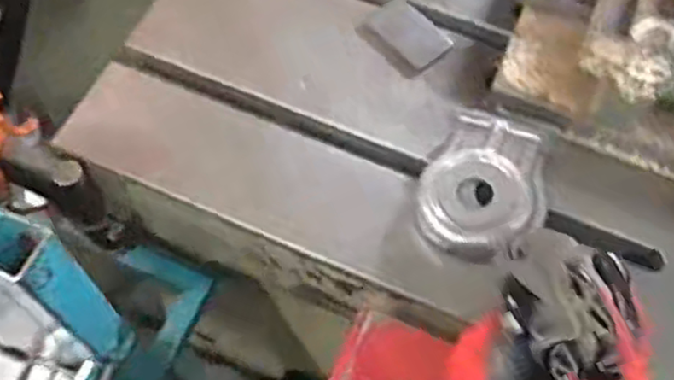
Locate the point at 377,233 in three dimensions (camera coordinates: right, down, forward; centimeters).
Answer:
(3.7, 3.9, 61.5)

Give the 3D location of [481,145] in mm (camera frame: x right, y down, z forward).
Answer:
(129, -40, 609)

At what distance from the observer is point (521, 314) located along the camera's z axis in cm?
42.5

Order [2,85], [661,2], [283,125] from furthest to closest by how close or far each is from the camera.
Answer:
[2,85]
[283,125]
[661,2]

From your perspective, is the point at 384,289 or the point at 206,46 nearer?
the point at 384,289

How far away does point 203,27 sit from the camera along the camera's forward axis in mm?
678

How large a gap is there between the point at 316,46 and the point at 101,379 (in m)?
0.376

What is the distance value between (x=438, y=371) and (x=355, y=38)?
0.344 m

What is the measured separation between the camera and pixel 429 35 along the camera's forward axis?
70.1 centimetres

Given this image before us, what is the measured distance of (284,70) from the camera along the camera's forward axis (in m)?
0.675

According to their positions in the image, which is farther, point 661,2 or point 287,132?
point 287,132

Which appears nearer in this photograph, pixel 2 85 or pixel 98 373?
pixel 98 373

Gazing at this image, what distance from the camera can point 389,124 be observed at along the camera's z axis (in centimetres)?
66.9

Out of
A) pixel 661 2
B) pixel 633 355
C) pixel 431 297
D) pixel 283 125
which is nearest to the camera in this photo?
pixel 633 355

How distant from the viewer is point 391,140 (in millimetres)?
659

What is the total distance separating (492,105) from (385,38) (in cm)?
13.5

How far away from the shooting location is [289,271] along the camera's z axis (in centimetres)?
65.2

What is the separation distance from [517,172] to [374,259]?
146 mm

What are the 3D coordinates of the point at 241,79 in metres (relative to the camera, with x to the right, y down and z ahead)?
(-0.093, -0.108, 0.664)

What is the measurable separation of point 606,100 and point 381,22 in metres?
0.236

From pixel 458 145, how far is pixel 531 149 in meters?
0.064

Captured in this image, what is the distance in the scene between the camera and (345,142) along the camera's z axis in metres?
0.654

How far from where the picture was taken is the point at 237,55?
26.39 inches
